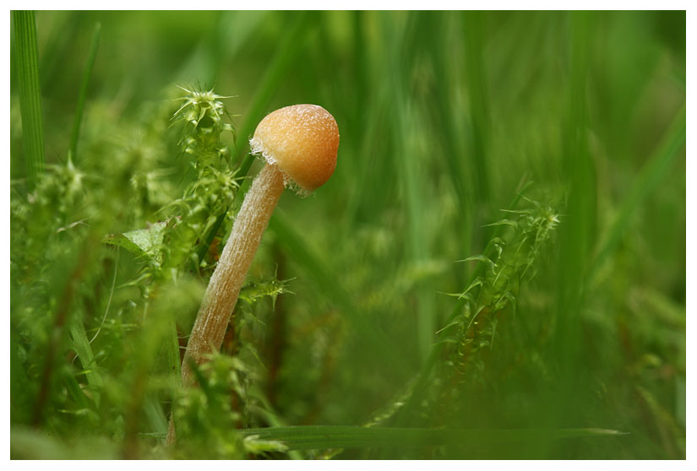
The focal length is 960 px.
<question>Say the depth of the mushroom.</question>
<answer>9.9 cm</answer>
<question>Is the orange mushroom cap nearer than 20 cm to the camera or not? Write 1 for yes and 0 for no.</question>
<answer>1</answer>
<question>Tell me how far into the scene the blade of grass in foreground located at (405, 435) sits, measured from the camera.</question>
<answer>10.7 cm</answer>
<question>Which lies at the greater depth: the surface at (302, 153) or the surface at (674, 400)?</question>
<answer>the surface at (674, 400)</answer>
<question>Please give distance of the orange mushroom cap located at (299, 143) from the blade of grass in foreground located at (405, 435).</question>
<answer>3.5 cm</answer>
